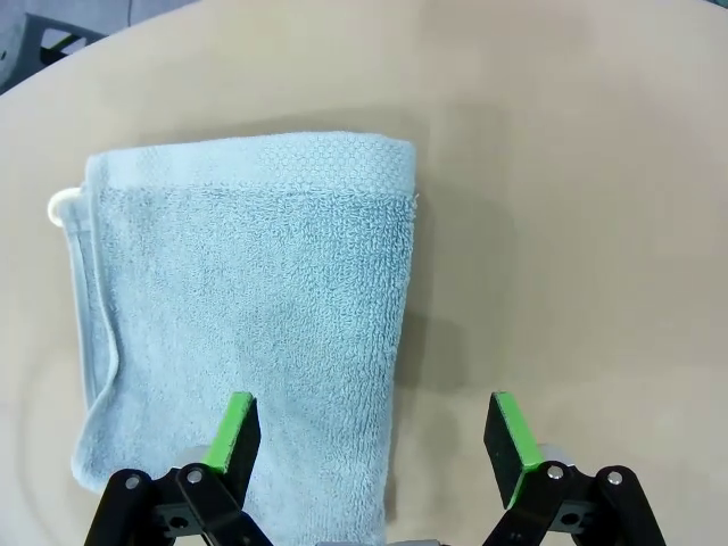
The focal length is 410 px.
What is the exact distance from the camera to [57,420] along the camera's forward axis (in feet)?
0.735

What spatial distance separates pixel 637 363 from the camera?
151mm

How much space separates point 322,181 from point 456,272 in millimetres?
64

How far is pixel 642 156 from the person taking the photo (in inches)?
5.57

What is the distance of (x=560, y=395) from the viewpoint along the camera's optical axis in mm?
159

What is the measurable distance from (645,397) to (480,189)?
0.120 m

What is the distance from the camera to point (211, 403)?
0.174 meters

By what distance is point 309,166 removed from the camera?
0.462ft

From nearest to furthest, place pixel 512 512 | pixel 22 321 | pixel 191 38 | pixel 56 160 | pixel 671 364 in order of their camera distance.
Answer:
pixel 512 512 → pixel 671 364 → pixel 191 38 → pixel 56 160 → pixel 22 321

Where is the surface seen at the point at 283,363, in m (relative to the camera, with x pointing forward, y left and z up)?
(0.161, 0.033, -0.033)

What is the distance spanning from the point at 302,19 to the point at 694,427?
0.272 m

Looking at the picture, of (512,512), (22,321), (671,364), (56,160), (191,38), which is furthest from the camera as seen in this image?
(22,321)

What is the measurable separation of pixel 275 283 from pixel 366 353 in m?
0.044

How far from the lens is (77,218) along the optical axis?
17.7 cm

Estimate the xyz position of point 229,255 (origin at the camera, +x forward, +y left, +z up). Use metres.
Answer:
(0.162, 0.055, 0.011)

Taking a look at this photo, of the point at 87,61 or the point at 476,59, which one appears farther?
the point at 87,61

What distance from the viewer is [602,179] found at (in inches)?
5.77

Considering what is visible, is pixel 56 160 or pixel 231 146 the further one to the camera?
pixel 56 160

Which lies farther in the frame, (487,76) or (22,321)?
(22,321)

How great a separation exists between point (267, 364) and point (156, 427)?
0.077 meters

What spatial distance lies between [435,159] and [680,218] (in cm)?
11.3

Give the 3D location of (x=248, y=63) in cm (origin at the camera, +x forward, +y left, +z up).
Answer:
(16.9, 5.5, 10.3)

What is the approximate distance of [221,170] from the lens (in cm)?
15.3
